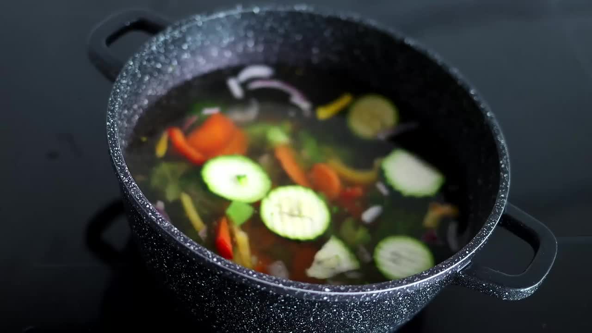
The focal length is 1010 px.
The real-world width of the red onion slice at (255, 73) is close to 10 mm.
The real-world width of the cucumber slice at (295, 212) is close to 45 mm.
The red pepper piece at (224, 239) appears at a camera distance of 617 mm.
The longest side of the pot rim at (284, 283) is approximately 219 mm.
